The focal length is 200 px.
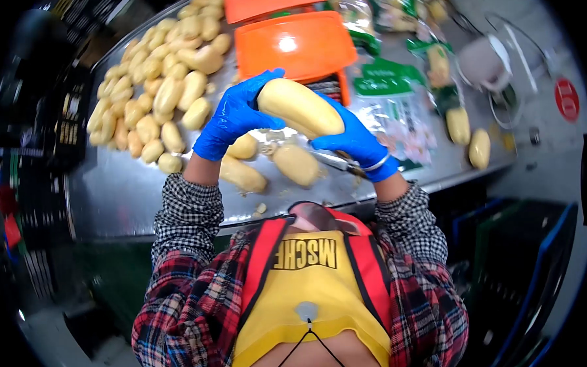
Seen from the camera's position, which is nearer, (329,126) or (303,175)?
(329,126)

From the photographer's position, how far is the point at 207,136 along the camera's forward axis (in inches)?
11.14

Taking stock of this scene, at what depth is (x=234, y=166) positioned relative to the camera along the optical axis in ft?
1.670

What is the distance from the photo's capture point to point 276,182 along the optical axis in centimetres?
55.8

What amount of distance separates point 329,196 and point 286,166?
5.61 inches

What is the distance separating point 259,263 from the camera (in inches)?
7.76

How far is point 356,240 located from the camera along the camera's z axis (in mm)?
215

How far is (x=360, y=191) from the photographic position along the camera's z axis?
1.776 ft

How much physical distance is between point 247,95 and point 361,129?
185mm

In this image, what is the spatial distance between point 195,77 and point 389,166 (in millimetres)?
608

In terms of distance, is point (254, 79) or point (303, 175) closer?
point (254, 79)

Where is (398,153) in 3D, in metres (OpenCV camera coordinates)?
(0.302, -0.085, 0.523)

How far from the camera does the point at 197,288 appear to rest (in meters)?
0.185

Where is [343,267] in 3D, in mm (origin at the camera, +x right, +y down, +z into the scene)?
(57, 95, 210)

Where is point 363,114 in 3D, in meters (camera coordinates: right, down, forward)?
(0.199, -0.195, 0.528)

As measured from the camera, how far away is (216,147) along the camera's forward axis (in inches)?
11.69

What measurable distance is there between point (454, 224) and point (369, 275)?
2.554 ft

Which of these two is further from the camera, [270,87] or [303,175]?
[303,175]

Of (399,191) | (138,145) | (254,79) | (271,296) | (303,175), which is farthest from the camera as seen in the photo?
(138,145)

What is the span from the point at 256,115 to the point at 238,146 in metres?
0.249

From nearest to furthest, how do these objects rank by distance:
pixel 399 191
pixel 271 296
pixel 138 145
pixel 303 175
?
1. pixel 271 296
2. pixel 399 191
3. pixel 303 175
4. pixel 138 145

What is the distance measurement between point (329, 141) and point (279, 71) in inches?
5.62

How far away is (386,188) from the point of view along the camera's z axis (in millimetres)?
326
